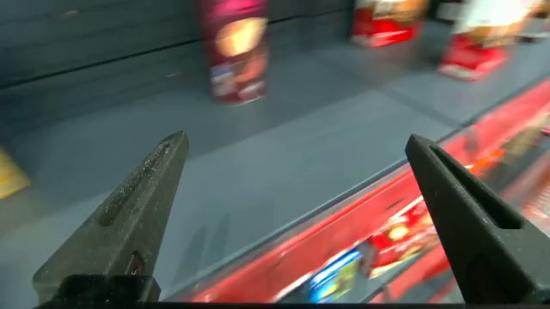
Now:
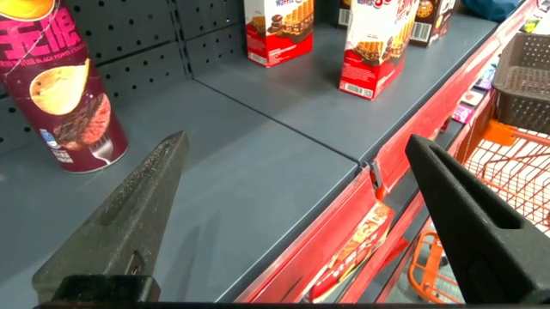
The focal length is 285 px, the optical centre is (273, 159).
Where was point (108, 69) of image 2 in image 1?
hidden
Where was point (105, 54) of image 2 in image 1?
hidden
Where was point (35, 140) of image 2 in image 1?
[192, 81]
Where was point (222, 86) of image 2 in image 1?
[332, 59]
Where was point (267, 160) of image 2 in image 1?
[375, 115]
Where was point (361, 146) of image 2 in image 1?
[459, 115]
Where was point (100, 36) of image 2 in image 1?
hidden
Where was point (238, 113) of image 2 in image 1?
[348, 80]
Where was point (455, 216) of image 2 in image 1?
on the gripper
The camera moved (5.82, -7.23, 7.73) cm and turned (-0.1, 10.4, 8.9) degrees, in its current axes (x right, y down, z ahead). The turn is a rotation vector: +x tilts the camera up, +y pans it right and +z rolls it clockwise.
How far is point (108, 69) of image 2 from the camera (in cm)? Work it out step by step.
Same point in image 1: hidden, so can't triangulate
Depth by eye ≈ 35.8 cm
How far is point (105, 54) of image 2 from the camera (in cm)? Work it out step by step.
Same point in image 1: hidden, so can't triangulate
Depth by eye ≈ 34.9 cm
